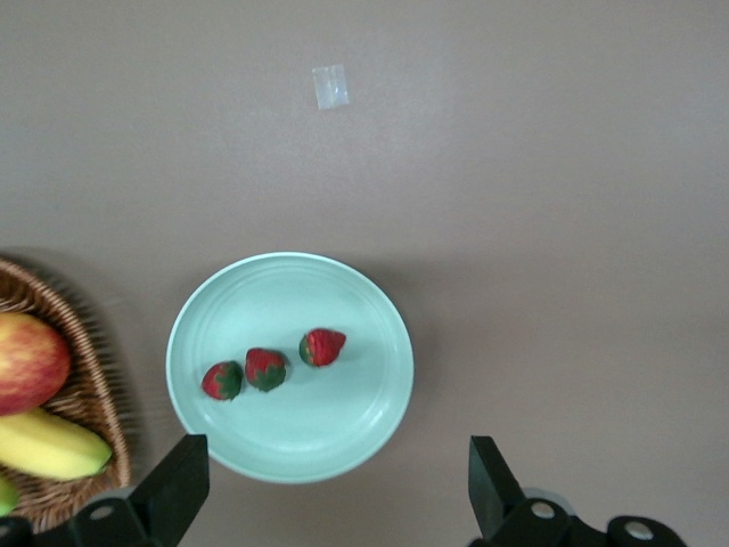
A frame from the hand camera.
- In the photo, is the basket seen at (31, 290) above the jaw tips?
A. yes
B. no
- A.
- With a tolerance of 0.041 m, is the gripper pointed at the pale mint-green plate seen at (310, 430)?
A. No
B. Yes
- A.
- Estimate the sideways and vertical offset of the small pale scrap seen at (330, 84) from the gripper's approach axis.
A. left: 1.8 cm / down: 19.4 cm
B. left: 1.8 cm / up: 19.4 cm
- B.
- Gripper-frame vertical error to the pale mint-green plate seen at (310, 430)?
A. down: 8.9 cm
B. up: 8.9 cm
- A.
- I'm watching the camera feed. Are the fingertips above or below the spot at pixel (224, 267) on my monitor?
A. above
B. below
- B.
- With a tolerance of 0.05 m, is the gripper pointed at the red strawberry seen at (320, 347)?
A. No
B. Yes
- B.
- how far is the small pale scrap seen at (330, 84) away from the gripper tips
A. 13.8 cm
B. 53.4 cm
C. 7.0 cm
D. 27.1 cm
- D.
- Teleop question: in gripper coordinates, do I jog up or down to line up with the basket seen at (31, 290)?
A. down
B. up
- B.
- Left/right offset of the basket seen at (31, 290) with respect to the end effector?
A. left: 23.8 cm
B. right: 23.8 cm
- A.
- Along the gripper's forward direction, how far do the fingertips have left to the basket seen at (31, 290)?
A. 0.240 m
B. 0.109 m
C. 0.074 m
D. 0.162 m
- D.
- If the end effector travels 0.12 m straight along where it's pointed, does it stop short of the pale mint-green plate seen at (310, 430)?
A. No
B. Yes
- B.
